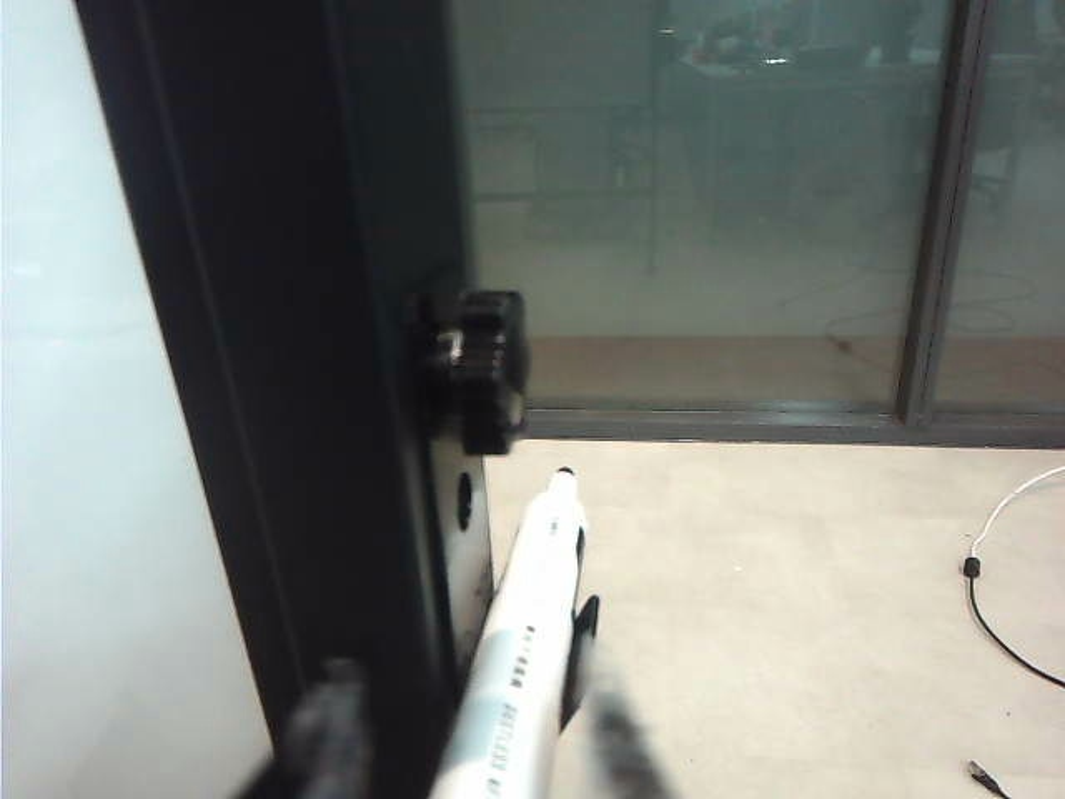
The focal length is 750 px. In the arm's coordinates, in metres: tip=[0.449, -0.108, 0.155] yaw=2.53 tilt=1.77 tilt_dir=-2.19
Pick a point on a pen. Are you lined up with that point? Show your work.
Pen: pixel (520, 658)
Spot straight below the gripper: (474, 734)
Error right in the picture ≈ 0.005 m
Error up in the picture ≈ 0.013 m
Picture right, in the arm's axes = (cos(yaw), sin(yaw)) = (cos(2.53), sin(2.53)) = (-0.819, 0.574)
Picture up, in the arm's axes = (-sin(yaw), cos(yaw)) = (-0.574, -0.819)
Move = error right × picture right + error up × picture up = 0.005 × (-0.819, 0.574) + 0.013 × (-0.574, -0.819) = (-0.012, -0.008) m
Goal = tip + move = (0.449, -0.108) + (-0.012, -0.008) = (0.437, -0.116) m
Length of the move = √((-0.012)² + (-0.008)²) = 0.014 m
Lined up (within 0.02 m)? 0.014 < 0.02, so yes
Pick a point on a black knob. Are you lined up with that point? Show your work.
Black knob: pixel (475, 365)
Spot straight below the gripper: (474, 734)
Error right in the picture ≈ 0.001 m
Error up in the picture ≈ 0.012 m
Picture right, in the arm's axes = (cos(yaw), sin(yaw)) = (cos(2.53), sin(2.53)) = (-0.819, 0.574)
Picture up, in the arm's axes = (-sin(yaw), cos(yaw)) = (-0.574, -0.819)
Move = error right × picture right + error up × picture up = 0.001 × (-0.819, 0.574) + 0.012 × (-0.574, -0.819) = (-0.008, -0.009) m
Goal = tip + move = (0.449, -0.108) + (-0.008, -0.009) = (0.441, -0.117) m
Length of the move = √((-0.008)² + (-0.009)²) = 0.012 m
Lined up (within 0.02 m)? 0.012 < 0.02, so yes
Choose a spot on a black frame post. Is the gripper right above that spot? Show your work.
Black frame post: pixel (285, 368)
Spot straight below the gripper: (474, 734)
Error right in the picture ≈ -0.019 m
Error up in the picture ≈ 0.004 m
Picture right, in the arm's axes = (cos(yaw), sin(yaw)) = (cos(2.53), sin(2.53)) = (-0.819, 0.574)
Picture up, in the arm's axes = (-sin(yaw), cos(yaw)) = (-0.574, -0.819)
Move = error right × picture right + error up × picture up = -0.019 × (-0.819, 0.574) + 0.004 × (-0.574, -0.819) = (0.013, -0.014) m
Goal = tip + move = (0.449, -0.108) + (0.013, -0.014) = (0.462, -0.122) m
Length of the move = √(0.013² + (-0.014)²) = 0.019 m
Lined up (within 0.02 m)? 0.019 < 0.02, so yes
